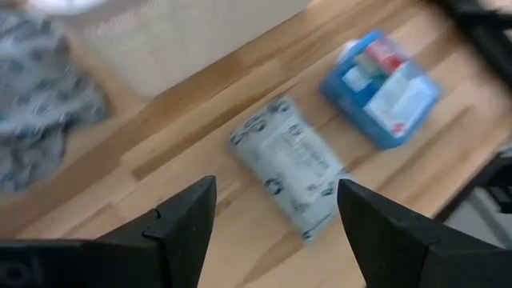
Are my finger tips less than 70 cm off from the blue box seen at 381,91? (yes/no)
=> Yes
